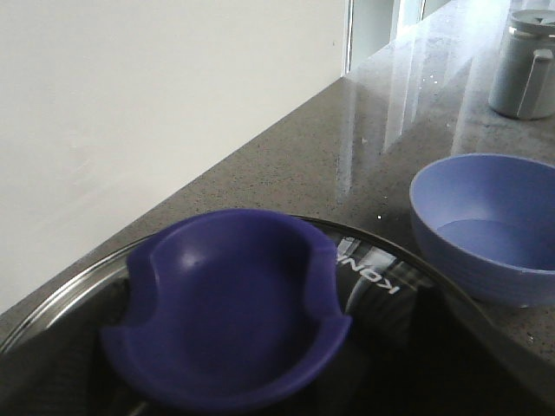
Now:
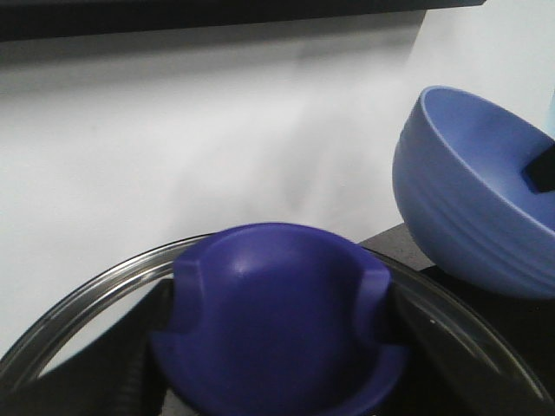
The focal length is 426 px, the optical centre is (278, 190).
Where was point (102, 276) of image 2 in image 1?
moved
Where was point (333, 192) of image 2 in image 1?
[64, 158]
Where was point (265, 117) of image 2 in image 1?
out of view
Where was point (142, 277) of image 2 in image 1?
moved
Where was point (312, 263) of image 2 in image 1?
moved
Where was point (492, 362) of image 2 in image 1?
on the gripper
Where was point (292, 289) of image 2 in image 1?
moved
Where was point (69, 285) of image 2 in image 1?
out of view
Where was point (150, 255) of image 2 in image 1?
moved
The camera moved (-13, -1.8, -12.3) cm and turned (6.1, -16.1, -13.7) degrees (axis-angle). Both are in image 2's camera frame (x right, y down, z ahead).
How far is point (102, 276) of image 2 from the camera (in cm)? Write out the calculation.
Same point in image 1: it moved, so can't triangulate
Estimated depth ≈ 17.1 cm
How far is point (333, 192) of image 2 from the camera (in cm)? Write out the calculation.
Same point in image 1: (64, 158)
Lens distortion: small
With the camera's turn undone = (64, 158) rotated by (-6.1, 16.1, 13.7) degrees = (205, 173)
Disparity in x = 205 - 333 = -128 px
Pixels from centre = 205 - 278 = -73 px
Depth = (focal length · move right - pixels from centre · move ahead) / disparity = (426 · (-13) - (-73) · (-12.3)) / (-128) = (-5538 - 897.9) / (-128) = -6435.9 / (-128) = 50.3 cm
